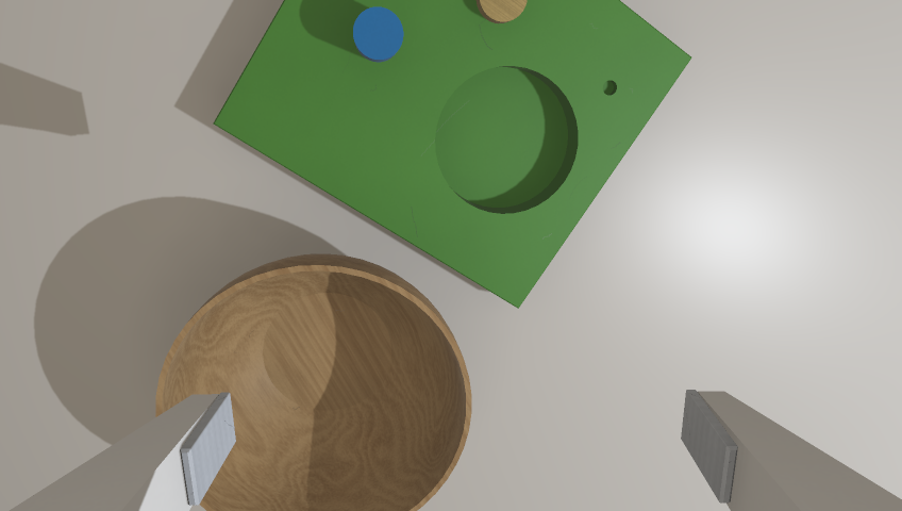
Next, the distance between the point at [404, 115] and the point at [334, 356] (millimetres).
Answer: Around 102 millimetres
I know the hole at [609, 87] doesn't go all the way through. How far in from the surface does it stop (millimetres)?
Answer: Around 3 millimetres
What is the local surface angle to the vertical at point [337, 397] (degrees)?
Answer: Around 90 deg
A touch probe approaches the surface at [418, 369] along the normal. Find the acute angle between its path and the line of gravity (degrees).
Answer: Around 49 deg
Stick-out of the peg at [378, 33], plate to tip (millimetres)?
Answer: Around 19 millimetres
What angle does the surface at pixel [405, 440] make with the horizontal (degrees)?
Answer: Around 60 deg
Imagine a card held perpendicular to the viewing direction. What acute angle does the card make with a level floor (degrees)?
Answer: Around 16 deg
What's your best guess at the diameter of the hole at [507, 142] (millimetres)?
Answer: Around 53 millimetres
